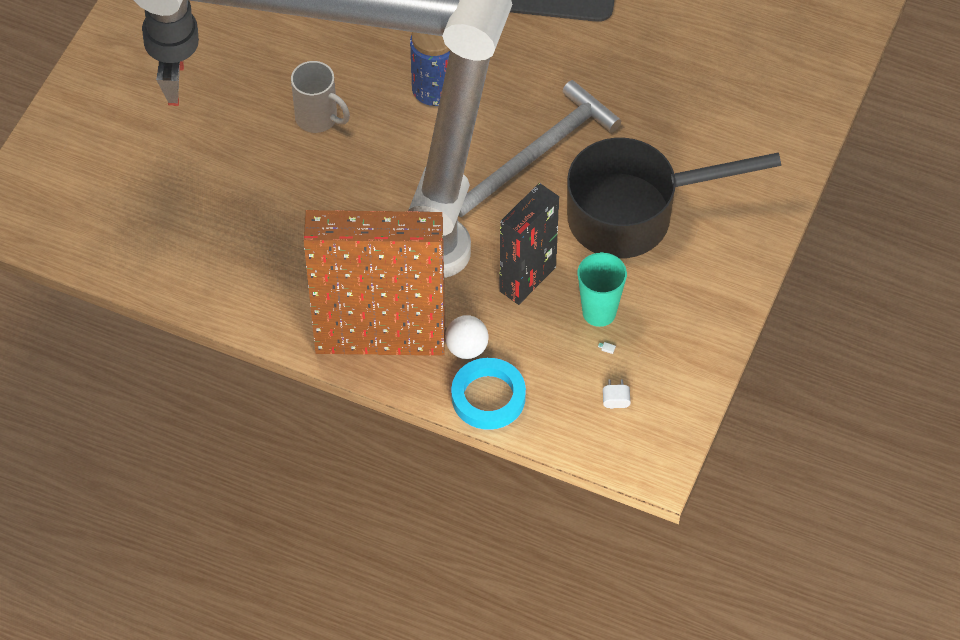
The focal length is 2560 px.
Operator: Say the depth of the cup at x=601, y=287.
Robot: ~13.1 ft
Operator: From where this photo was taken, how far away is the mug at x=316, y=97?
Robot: ~13.4 ft
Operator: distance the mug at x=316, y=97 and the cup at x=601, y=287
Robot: ~1.8 ft
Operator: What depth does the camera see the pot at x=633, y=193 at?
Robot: ~13.5 ft
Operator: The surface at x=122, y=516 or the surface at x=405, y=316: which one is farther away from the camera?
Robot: The surface at x=122, y=516
